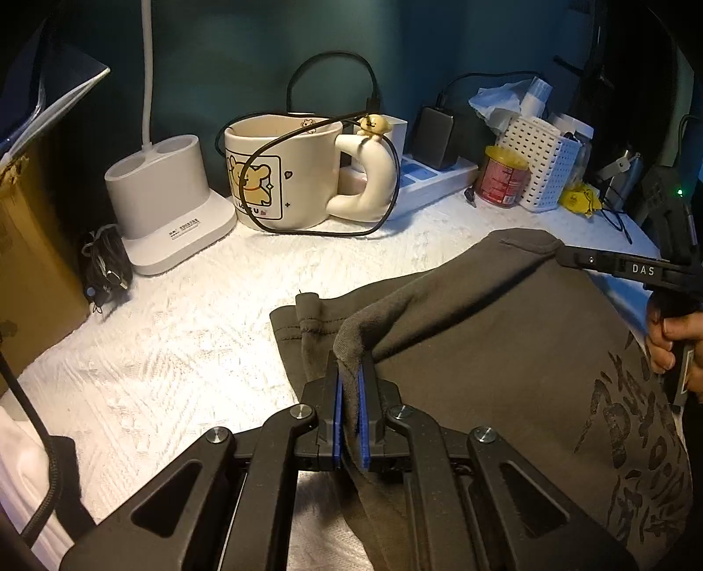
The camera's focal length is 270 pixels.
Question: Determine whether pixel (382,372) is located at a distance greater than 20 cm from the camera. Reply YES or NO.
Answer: NO

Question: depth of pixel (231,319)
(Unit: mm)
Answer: 149 mm

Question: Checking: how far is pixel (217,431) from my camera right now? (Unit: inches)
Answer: 2.5 in

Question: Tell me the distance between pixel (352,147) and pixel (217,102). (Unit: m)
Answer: 0.131 m

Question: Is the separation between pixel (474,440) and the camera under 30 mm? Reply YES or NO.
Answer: NO

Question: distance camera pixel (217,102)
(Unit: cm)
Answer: 17.2 cm

